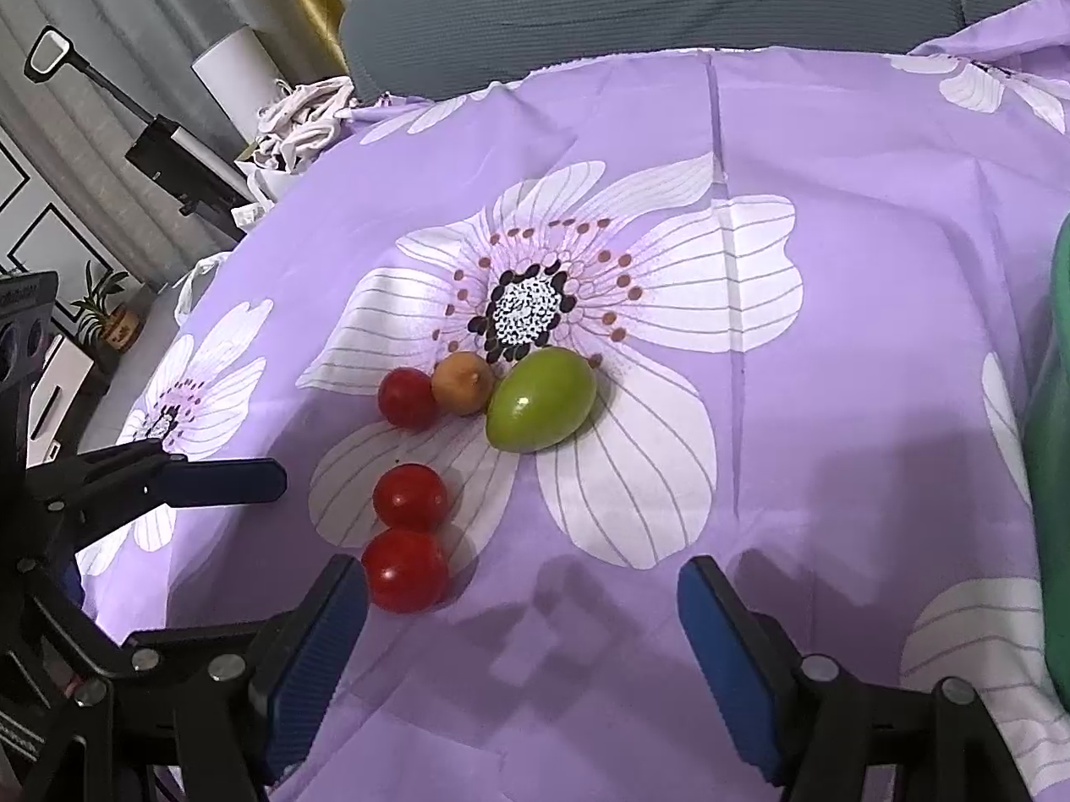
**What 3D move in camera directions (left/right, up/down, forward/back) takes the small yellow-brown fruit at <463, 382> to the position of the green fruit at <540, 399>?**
Right 0.031 metres, down 0.009 metres, back 0.030 metres

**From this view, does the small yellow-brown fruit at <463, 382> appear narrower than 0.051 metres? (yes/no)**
Yes

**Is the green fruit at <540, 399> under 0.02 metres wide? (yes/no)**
No

